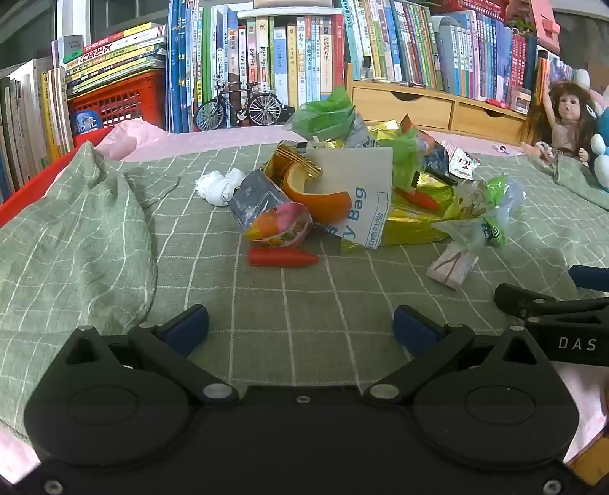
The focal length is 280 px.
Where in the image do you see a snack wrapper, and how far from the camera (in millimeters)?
[274, 220], 170 millimeters

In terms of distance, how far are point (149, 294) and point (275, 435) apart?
0.15 m

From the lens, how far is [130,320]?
0.14 meters

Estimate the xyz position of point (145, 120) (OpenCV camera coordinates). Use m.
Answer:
(-0.300, -0.230, 0.449)

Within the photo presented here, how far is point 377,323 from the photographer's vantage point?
0.15 m

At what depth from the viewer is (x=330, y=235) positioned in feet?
0.69

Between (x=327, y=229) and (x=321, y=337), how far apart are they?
75mm

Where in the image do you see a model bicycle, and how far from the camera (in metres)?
(240,107), 0.505 metres

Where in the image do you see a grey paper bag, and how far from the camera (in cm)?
(361, 190), 17.3 cm

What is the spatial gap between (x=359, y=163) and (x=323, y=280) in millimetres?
77

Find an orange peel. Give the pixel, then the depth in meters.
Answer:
[319, 198], 0.173 meters

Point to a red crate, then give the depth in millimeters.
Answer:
(118, 101), 418 millimeters

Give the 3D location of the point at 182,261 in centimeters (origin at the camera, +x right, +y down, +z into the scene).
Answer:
(-8.4, 1.4, 18.7)

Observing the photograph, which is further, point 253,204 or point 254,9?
point 254,9

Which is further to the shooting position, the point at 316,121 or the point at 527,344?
the point at 316,121

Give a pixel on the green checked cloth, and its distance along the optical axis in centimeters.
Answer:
[267, 305], 16.0 centimeters

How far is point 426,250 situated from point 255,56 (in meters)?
0.49

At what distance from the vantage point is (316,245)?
7.99 inches

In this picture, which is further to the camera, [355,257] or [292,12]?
[292,12]

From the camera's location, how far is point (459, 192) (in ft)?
0.72

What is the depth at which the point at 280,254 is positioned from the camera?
18.4 cm

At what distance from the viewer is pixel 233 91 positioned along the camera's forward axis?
0.49m

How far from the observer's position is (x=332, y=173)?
185 millimetres
